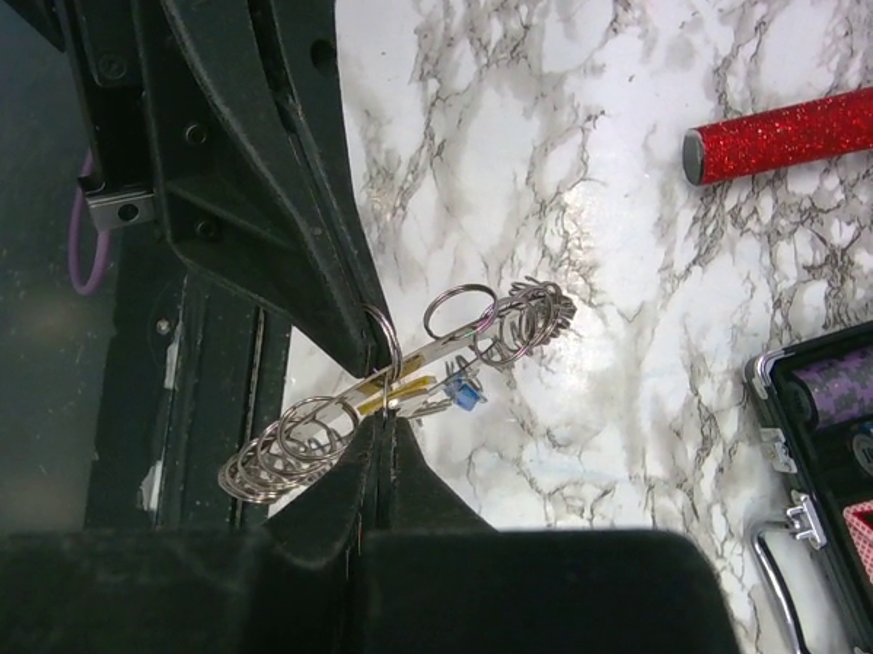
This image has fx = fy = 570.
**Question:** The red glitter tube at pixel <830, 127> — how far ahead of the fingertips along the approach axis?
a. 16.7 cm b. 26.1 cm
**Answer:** b

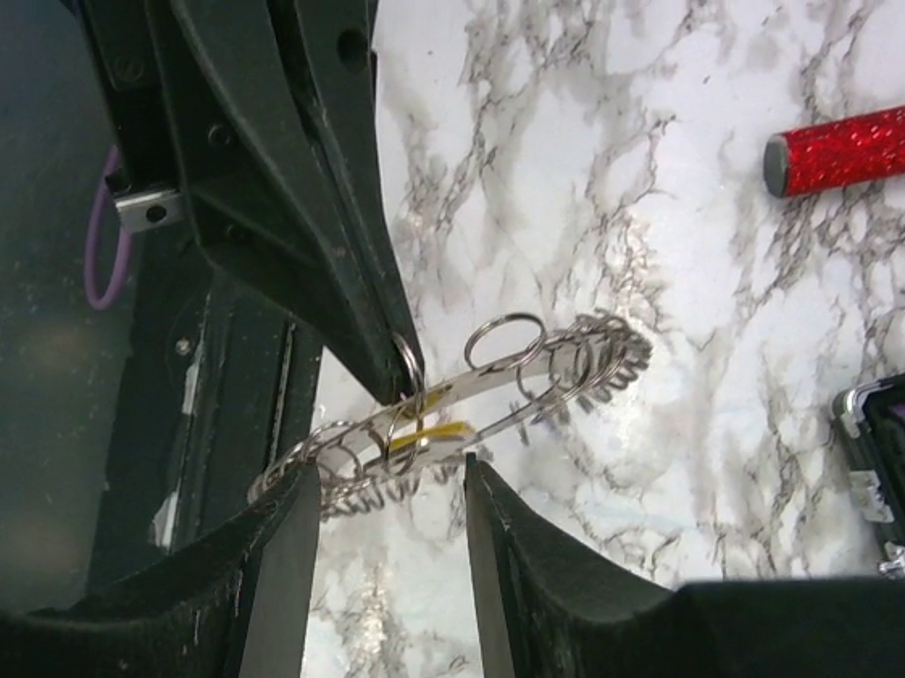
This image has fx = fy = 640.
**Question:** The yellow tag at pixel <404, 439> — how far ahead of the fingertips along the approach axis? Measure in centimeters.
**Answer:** 1.2 cm

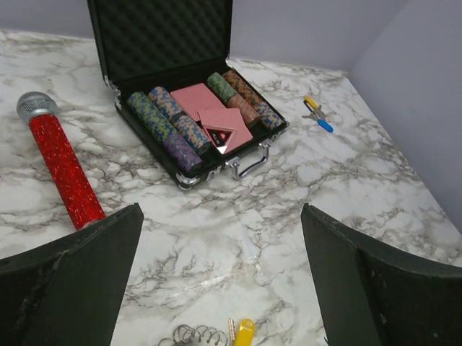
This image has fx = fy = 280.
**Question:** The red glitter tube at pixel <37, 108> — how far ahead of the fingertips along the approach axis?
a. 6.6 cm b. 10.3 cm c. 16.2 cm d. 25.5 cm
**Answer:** d

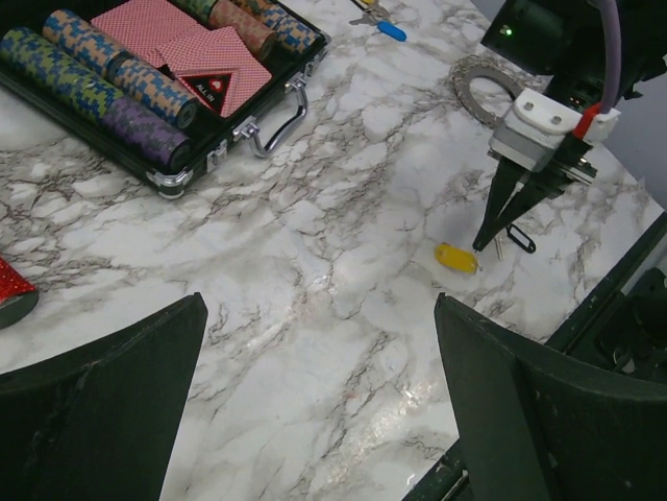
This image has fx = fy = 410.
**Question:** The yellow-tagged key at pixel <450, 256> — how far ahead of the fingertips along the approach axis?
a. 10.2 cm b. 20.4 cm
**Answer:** b

